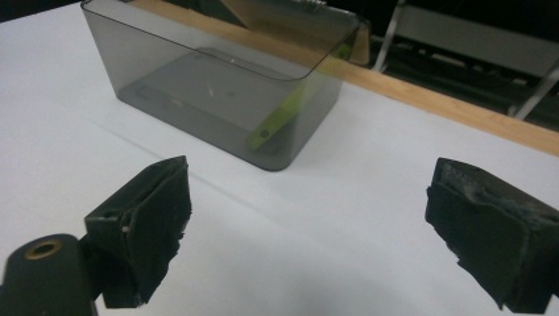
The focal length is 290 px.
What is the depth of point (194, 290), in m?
0.19
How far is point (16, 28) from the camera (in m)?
0.42
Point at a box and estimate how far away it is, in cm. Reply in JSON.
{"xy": [224, 65], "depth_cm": 21.4}
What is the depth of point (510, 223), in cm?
6.3
